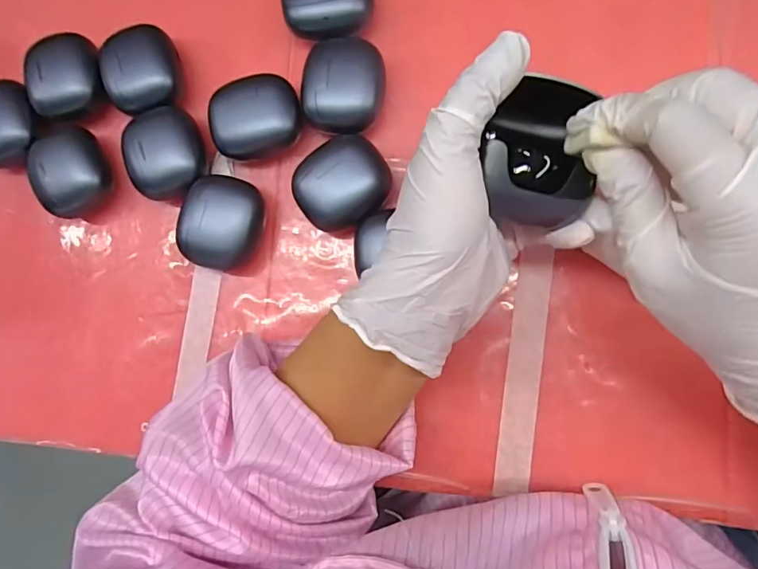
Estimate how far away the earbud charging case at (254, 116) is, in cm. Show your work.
Endpoints: (208, 116), (300, 116)
Actual span ≈ 5.8 cm
Span in pixels = 300 - 208 = 92 px
Focal length ≈ 500 px
Depth = focal length * actual span / span in pixels = 500 * 5.8 / 92 = 31.5 cm
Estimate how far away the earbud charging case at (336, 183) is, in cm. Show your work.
Endpoints: (302, 212), (380, 153)
Actual span ≈ 5.9 cm
Span in pixels = sqrt((380 - 302)^2 + (212 - 153)^2) = 98 px
Depth = focal length * actual span / span in pixels = 500 * 5.9 / 98 = 30.1 cm
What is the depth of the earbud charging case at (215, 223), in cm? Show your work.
Endpoints: (219, 174), (220, 271)
Actual span ≈ 6.0 cm
Span in pixels = sqrt((220 - 219)^2 + (271 - 174)^2) = 97 px
Depth = focal length * actual span / span in pixels = 500 * 6.0 / 97 = 30.9 cm
